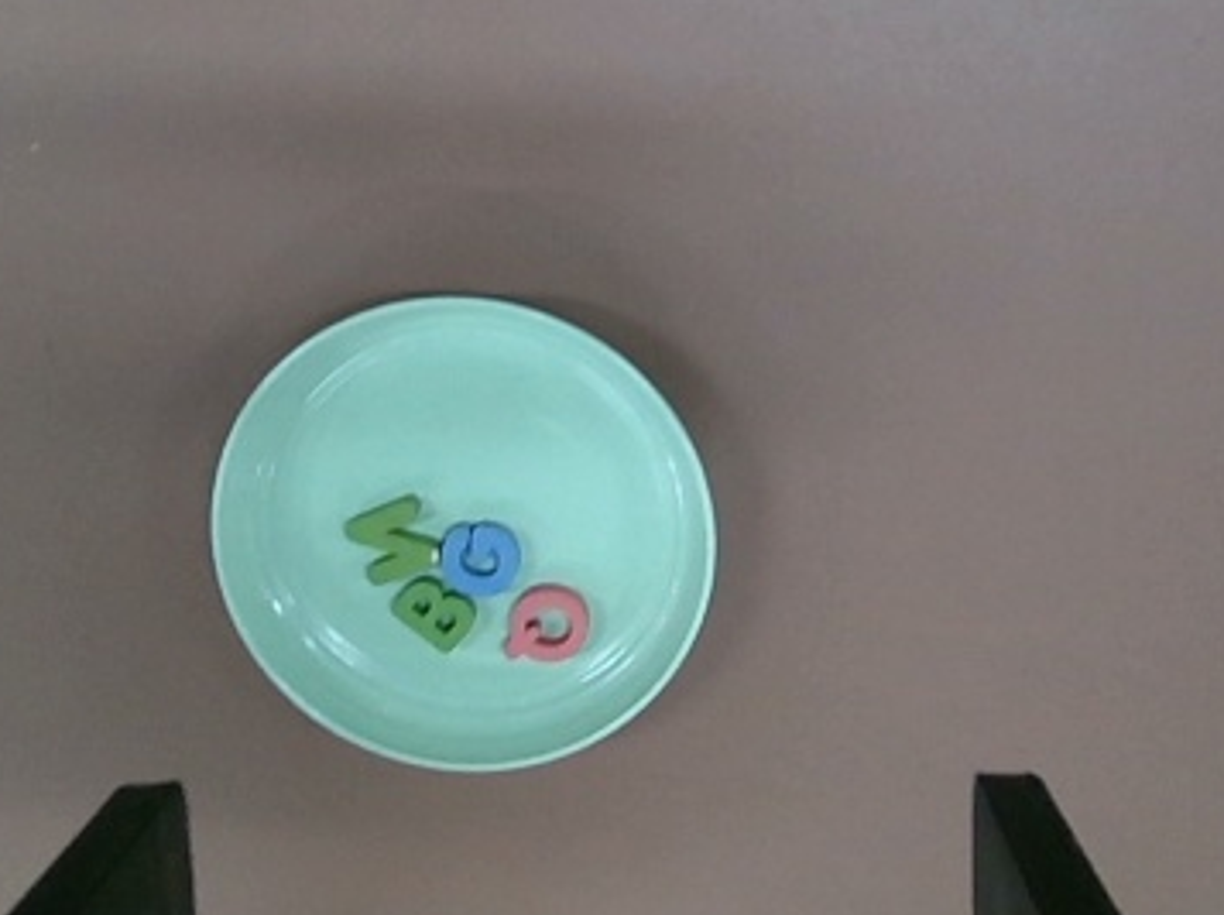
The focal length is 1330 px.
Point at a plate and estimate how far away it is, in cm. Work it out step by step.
Location: (461, 502)
Edge pixels: (214, 534), (714, 534)
Span in pixels = 714 − 214 = 500 px
Actual span ≈ 19.7 cm
Distance from the camera = focal length × actual span / span in pixels = 1330 × 19.7 / 500 = 52.4 cm
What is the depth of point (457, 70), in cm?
50.5
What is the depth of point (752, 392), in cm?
52.9
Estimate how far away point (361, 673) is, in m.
0.552
